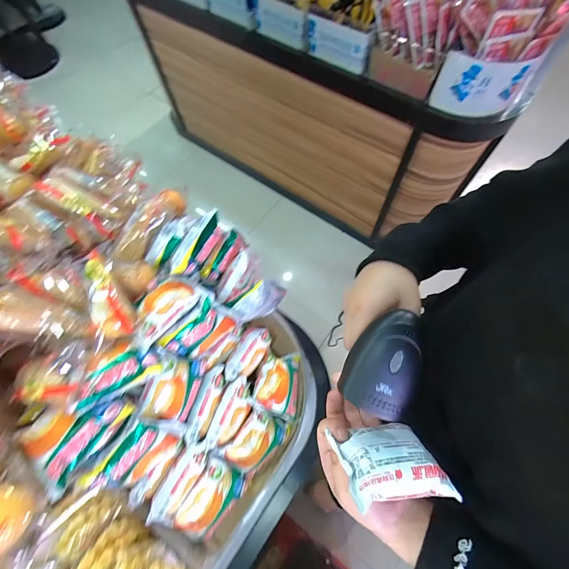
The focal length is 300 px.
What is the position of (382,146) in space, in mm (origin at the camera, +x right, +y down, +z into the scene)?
(314, -440, 958)

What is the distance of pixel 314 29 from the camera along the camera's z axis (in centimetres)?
83.3

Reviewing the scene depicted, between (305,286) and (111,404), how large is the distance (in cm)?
115.5

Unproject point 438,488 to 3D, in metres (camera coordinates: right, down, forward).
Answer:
(0.129, 0.169, 0.249)

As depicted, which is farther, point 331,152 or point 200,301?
point 331,152

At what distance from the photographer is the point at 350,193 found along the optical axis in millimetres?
1292

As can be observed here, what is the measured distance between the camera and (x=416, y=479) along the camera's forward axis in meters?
0.246

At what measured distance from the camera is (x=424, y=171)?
0.954 m

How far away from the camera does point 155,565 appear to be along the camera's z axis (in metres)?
0.343

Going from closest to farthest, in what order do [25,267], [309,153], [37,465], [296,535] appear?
1. [37,465]
2. [25,267]
3. [296,535]
4. [309,153]

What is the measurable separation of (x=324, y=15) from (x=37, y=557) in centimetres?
116.1

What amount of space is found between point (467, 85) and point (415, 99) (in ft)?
0.466

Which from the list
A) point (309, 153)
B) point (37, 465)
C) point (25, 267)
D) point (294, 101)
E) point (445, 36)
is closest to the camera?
point (37, 465)

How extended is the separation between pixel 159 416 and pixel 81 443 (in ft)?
0.249

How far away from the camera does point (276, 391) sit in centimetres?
41.4

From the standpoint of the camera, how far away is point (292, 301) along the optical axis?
1405mm

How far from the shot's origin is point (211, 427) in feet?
1.281

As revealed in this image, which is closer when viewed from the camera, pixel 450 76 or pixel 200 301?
pixel 200 301

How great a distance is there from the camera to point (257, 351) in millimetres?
425

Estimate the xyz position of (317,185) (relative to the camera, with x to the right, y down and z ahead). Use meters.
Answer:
(0.152, -0.456, 1.383)

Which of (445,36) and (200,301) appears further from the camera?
(445,36)

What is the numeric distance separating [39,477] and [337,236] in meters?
1.349

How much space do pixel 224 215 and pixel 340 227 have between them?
1.174 meters
